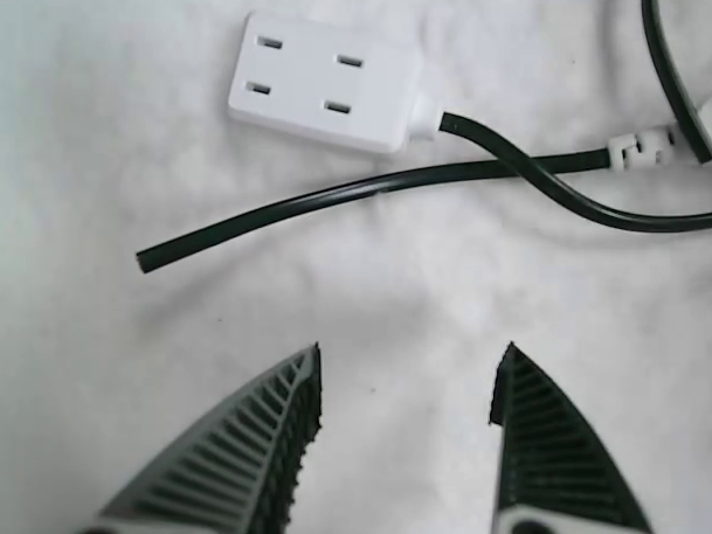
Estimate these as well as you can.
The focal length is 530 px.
the surface at (x=334, y=507) vs the surface at (x=557, y=425) farther ... surface at (x=334, y=507)
the surface at (x=531, y=67) → the surface at (x=566, y=259) length (cm) ... 5.4
lens-to-surface at (x=566, y=259) distance (cm) ... 14.4
nearest pick (the surface at (x=580, y=456), the surface at (x=531, y=67)) ... surface at (x=580, y=456)
estimated depth of the surface at (x=705, y=265) (cm) ... 13.9
the surface at (x=244, y=102) z-depth (cm) ... 13.9
Euclidean the surface at (x=334, y=507)–the surface at (x=580, y=456) (cm) ... 9.1
